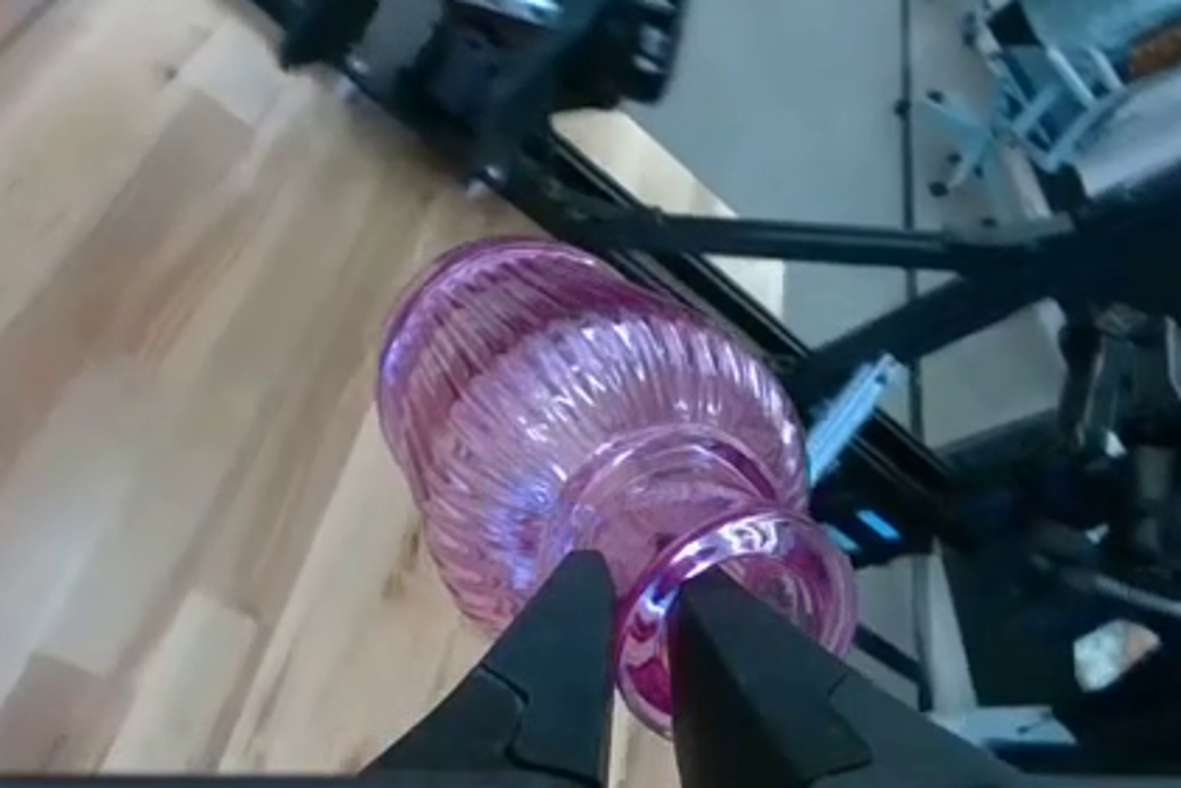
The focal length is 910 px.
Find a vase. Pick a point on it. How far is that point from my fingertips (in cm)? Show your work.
Where the fingertips would meet: pixel (648, 598), depth ≈ 11.0 cm
Vase: pixel (593, 430), depth ≈ 12.3 cm
Ahead = object depth - fingertip depth = 12.3 - 11.0 = 1.3 cm
Right of the fingertips ≈ -0.6 cm
Down from the fingertips ≈ -2.0 cm
Straight-line distance = sqrt(ahead^2 + right^2 + down^2) = sqrt(1.3^2 + (-0.6)^2 + (-2.0)^2) = 2.5 cm
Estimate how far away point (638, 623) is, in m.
0.099
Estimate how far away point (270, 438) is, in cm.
46.2
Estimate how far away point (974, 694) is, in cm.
234.0
